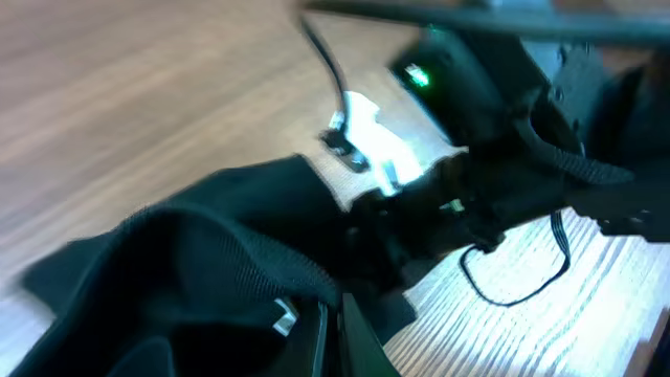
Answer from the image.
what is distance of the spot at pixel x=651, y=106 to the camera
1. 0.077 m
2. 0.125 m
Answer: 2
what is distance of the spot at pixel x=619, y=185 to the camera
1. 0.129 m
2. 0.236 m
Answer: 1
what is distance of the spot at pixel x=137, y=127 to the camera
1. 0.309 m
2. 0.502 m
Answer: 1
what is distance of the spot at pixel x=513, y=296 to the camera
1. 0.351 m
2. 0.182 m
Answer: 1
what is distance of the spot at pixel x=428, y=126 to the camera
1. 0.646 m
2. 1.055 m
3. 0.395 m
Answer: 3
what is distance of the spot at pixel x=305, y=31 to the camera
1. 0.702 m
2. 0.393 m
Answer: 2
